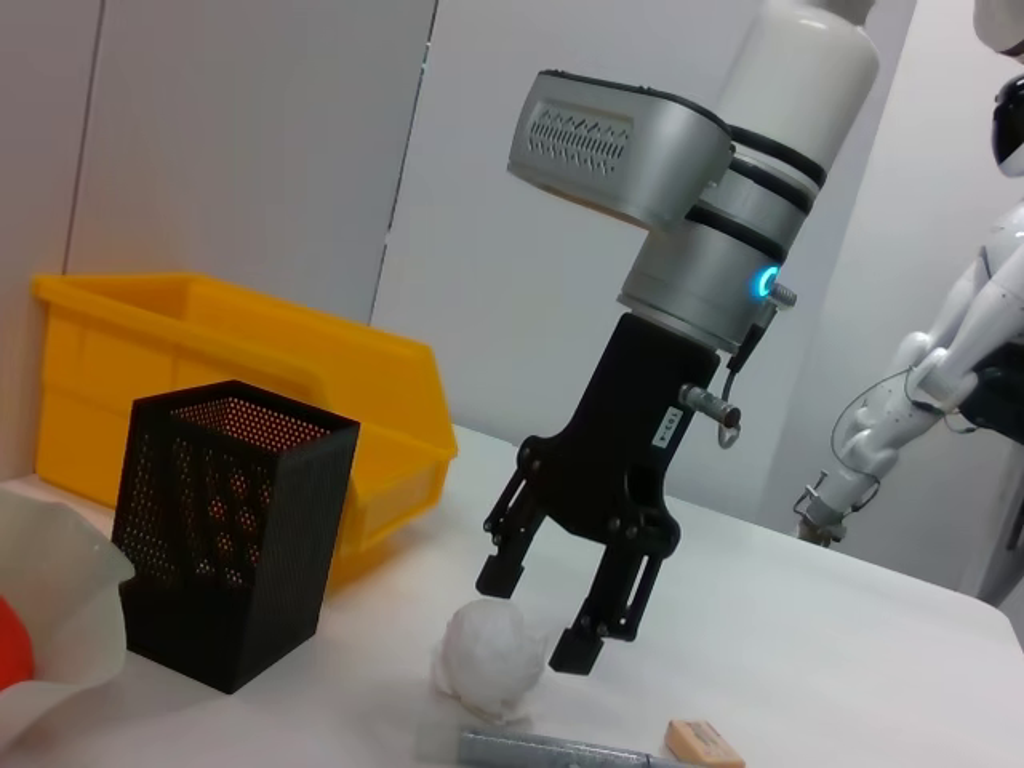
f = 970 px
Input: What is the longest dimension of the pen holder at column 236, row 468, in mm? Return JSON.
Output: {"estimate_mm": 135}
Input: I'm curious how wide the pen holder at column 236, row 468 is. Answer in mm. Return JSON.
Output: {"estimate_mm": 96}
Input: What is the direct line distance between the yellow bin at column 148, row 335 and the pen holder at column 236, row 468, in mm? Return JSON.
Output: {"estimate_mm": 170}
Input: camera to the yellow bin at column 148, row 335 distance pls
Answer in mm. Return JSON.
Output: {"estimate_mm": 527}
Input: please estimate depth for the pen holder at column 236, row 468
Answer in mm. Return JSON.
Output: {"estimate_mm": 392}
